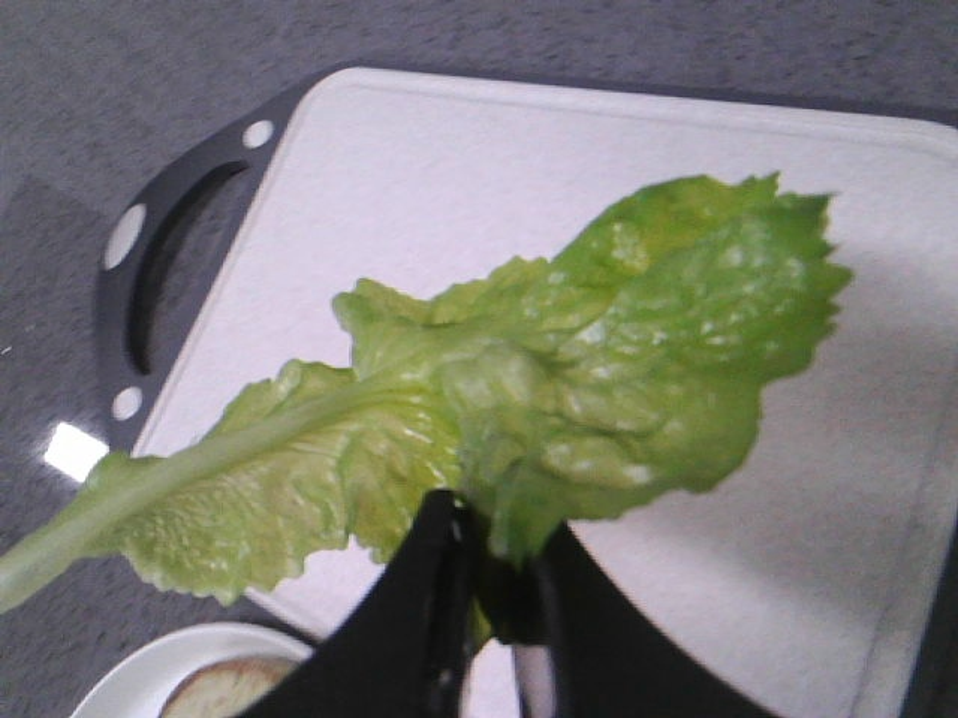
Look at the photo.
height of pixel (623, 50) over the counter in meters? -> roughly 0.000 m
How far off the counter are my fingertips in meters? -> roughly 0.131 m
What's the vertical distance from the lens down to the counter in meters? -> roughly 0.241 m
